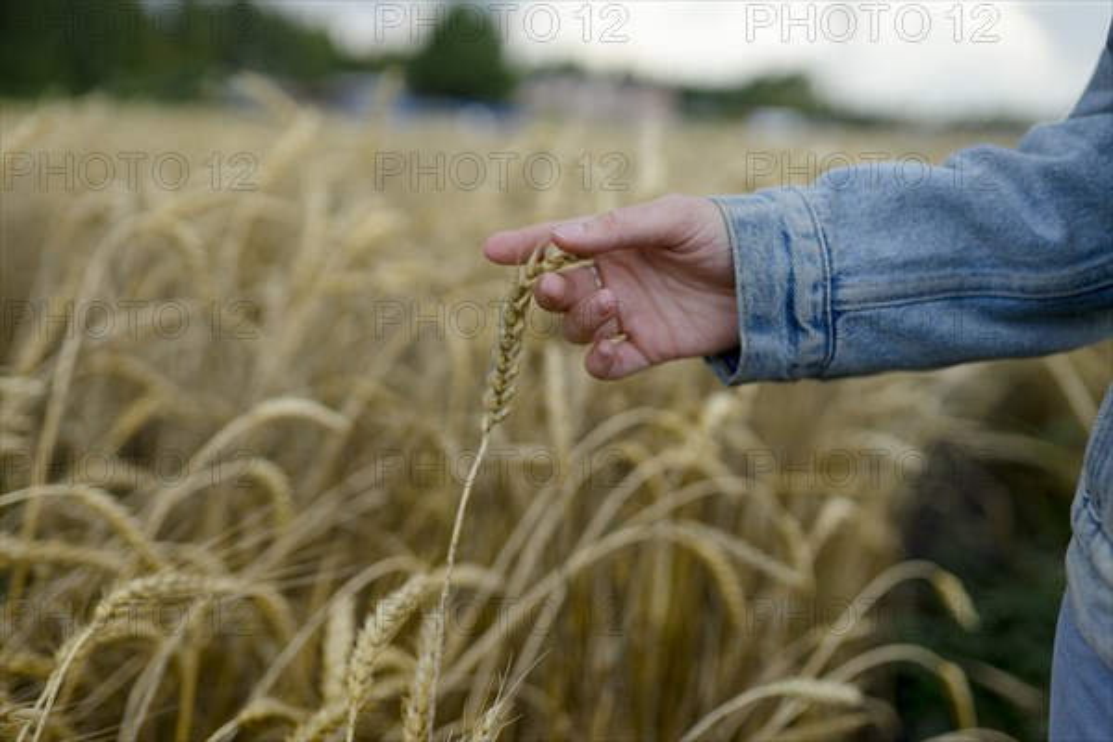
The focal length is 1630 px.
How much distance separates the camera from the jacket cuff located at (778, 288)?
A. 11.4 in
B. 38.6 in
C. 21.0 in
B
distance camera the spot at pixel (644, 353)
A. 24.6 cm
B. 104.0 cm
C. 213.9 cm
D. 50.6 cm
B
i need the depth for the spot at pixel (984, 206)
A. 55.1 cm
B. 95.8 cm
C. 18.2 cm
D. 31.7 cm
B
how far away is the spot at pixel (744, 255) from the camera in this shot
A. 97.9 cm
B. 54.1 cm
A
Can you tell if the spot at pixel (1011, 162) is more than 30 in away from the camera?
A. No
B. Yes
B
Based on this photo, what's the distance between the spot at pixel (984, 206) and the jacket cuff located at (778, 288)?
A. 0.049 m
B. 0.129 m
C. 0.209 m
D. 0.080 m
B
